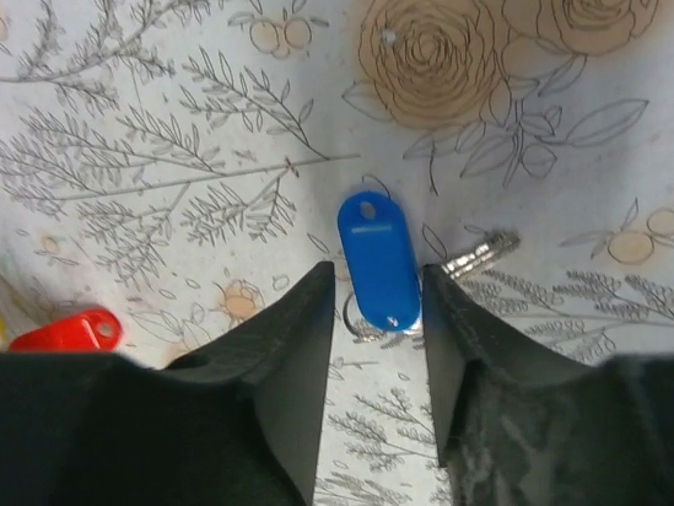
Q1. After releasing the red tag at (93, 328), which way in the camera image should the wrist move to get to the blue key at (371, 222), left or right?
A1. Right.

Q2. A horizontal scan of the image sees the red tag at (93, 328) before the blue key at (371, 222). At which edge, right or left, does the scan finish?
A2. Right.

